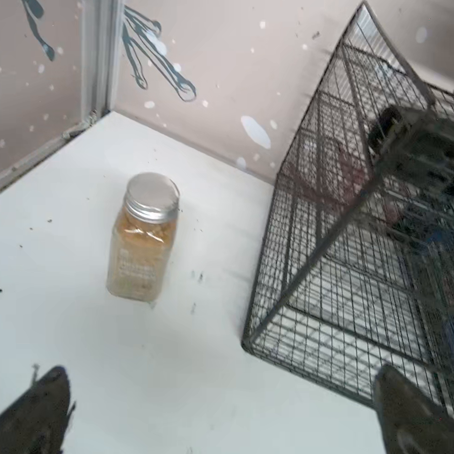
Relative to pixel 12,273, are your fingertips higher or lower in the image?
lower

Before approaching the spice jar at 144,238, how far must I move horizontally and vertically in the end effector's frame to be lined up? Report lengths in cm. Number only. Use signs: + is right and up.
-5.8, -4.8

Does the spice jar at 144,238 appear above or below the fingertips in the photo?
above

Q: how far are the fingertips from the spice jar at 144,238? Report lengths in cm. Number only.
16.6

